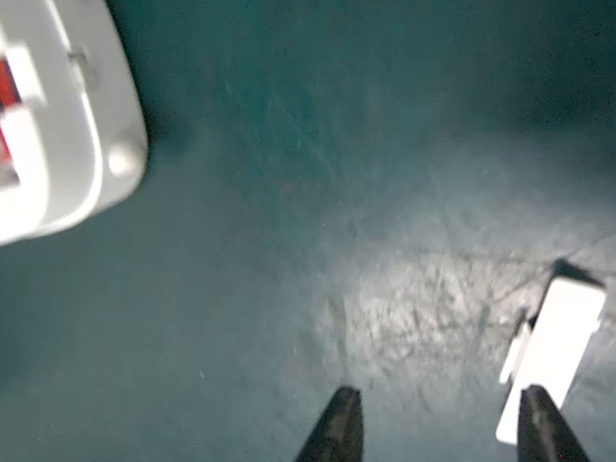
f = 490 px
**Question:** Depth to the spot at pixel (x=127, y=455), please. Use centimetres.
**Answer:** In this image, the depth of the spot at pixel (x=127, y=455) is roughly 27.6 centimetres.

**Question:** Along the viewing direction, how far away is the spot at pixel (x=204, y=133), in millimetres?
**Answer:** The spot at pixel (x=204, y=133) appears at a camera distance of 191 millimetres.

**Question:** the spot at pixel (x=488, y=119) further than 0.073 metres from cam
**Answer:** yes

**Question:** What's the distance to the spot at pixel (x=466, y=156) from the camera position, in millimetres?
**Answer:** The camera is separated from the spot at pixel (x=466, y=156) by 145 millimetres.

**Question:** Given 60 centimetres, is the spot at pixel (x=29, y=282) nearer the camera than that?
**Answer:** yes

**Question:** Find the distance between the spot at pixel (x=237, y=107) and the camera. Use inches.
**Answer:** The range from the camera to the spot at pixel (x=237, y=107) is 7.1 inches.

